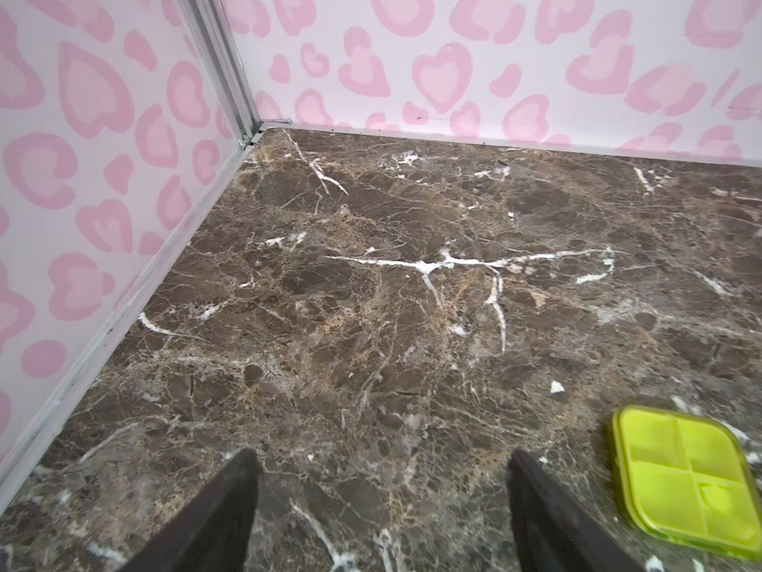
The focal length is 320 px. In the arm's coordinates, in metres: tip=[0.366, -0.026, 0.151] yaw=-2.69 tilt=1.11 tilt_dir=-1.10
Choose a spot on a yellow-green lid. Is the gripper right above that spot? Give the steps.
Yellow-green lid: at (688, 495)
Going straight down, the gripper lands at: (389, 506)
Offset right in the image ≈ 0.174 m
Offset up in the image ≈ 0.002 m
Image right, in the arm's axes = (cos(yaw), sin(yaw)) = (cos(-2.69), sin(-2.69)) = (-0.900, -0.436)
Image up, in the arm's axes = (-sin(yaw), cos(yaw)) = (0.436, -0.900)
Move = offset right × image right + offset up × image up = 0.174 × (-0.900, -0.436) + 0.002 × (0.436, -0.900) = (-0.156, -0.078) m
Target = tip + move = (0.366, -0.026) + (-0.156, -0.078) = (0.210, -0.104) m
Distance to move = √((-0.156)² + (-0.078)²) = 0.174 m
Lined up (within 0.02 m)? 0.174 ≥ 0.02, so no
